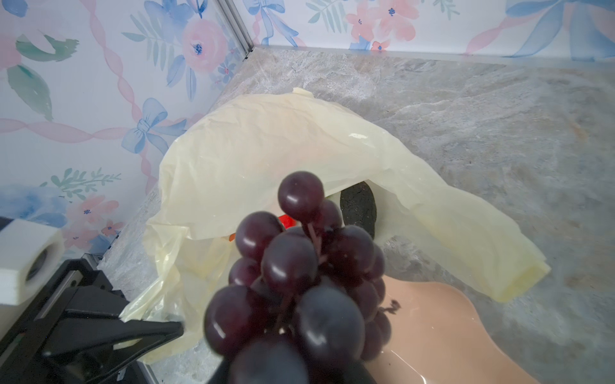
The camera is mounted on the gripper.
Query: Figure out whether point (170, 71) or point (50, 164) is nearer the camera.
Result: point (50, 164)
Query: Point (533, 219) or point (537, 88): which one is farther away from the camera?
Result: point (537, 88)
Query: distance from point (50, 164) to point (130, 142) (cm)? Leave out the unit.
Result: 15.0
Query: Guess how far point (130, 142) is from the lens. Use cm. Leave out the unit.
Result: 54.7
Query: How far away from the viewer does point (416, 18) sit (cm)? Leave out the unit.
Result: 40.4
Query: How much distance separates the camera from point (445, 23) (cm)? Leave out the unit.
Result: 38.7
